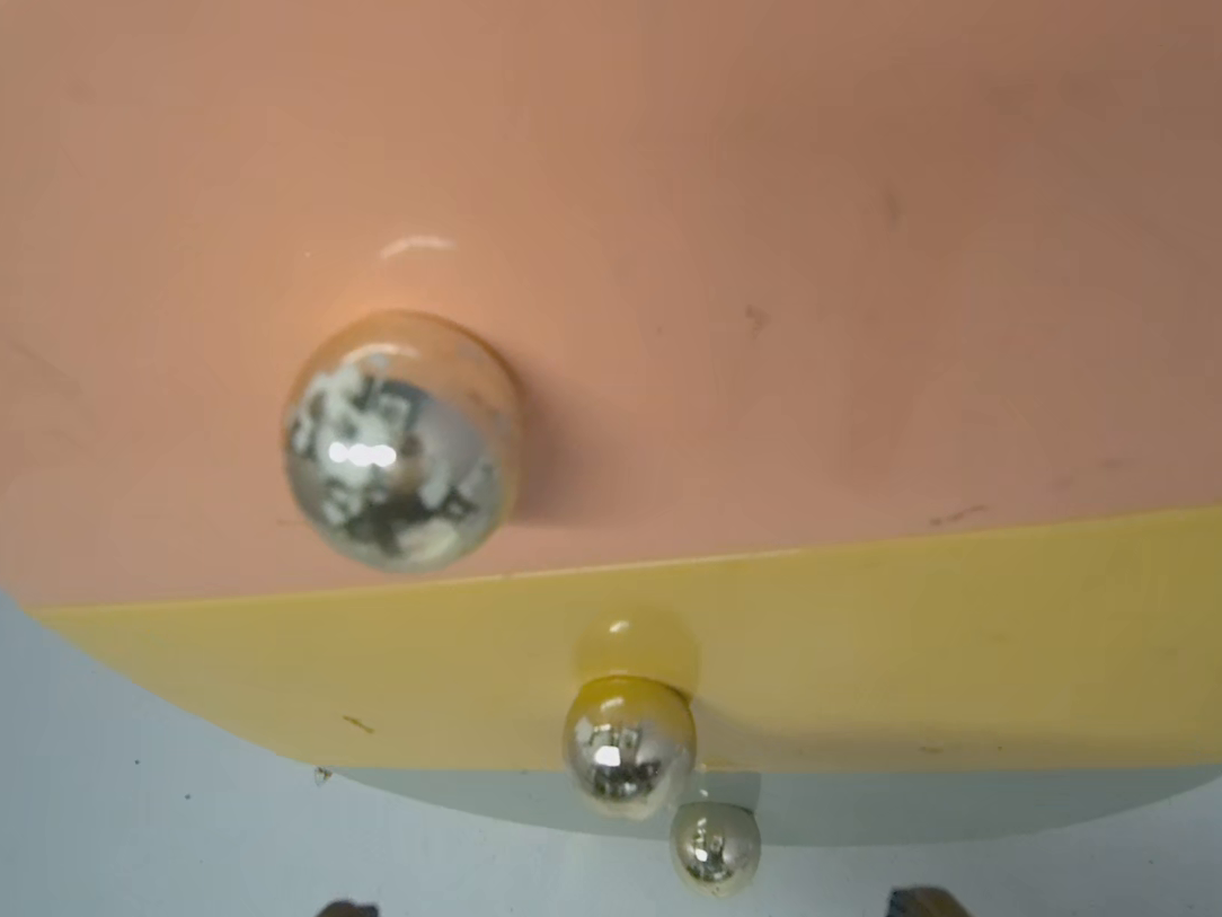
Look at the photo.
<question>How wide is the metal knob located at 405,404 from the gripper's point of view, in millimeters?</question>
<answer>18 mm.</answer>
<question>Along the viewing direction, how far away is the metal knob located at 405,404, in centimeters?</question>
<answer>6 cm.</answer>
